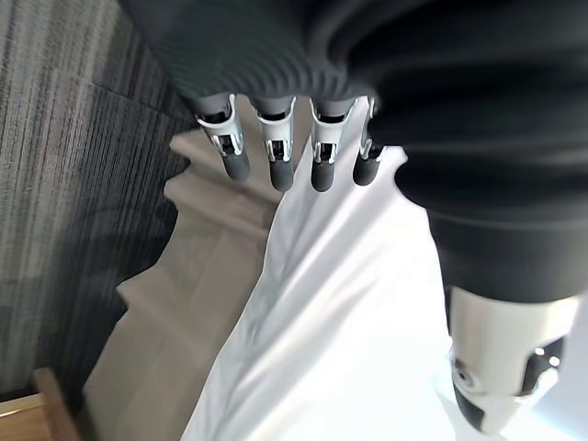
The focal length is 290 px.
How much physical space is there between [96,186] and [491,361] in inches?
26.31

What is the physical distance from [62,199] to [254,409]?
507 millimetres

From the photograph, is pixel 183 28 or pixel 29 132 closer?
pixel 183 28

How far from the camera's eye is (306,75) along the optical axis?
71 mm

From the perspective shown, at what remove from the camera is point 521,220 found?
0.054 m

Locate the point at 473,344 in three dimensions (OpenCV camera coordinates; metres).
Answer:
(0.046, 0.028, 0.076)

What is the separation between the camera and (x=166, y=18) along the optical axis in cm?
6.1

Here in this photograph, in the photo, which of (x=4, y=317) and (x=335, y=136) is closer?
(x=335, y=136)

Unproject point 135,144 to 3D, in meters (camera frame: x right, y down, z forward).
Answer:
(-0.330, -0.185, 0.574)

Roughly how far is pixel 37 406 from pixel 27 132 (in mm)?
511

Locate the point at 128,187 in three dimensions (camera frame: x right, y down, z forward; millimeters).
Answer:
(-361, -103, 601)

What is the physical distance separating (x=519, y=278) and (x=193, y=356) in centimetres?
43.1

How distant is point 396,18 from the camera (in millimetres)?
49

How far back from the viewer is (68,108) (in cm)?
47.8

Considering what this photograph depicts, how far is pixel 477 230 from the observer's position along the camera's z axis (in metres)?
0.061

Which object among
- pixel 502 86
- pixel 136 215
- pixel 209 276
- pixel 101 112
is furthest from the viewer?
pixel 136 215

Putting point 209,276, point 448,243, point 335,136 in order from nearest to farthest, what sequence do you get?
point 448,243
point 335,136
point 209,276

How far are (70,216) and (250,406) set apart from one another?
49.7 cm

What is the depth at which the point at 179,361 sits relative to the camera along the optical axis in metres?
0.421

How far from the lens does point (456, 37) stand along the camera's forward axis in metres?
0.045

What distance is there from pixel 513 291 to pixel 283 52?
2.90 inches

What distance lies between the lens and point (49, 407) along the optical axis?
55.6 cm

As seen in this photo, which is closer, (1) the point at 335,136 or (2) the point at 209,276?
(1) the point at 335,136
